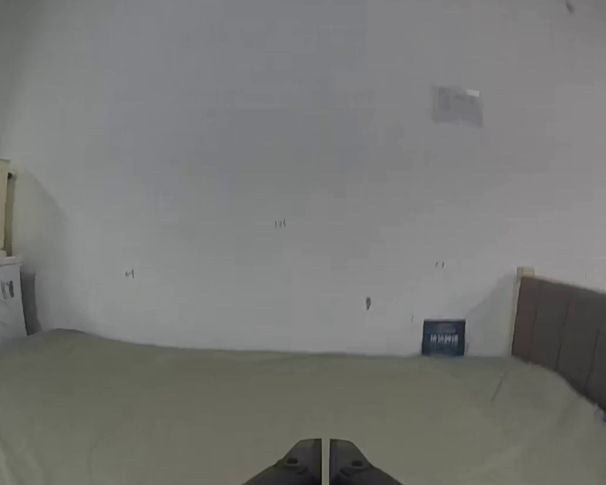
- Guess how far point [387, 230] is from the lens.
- about 121.2cm
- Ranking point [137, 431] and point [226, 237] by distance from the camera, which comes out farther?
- point [226, 237]
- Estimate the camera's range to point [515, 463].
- about 43.0cm
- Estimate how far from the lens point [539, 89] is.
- about 116.8cm
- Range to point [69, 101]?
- about 134.0cm
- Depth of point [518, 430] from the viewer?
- about 53.2cm
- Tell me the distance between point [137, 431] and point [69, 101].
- about 158.0cm
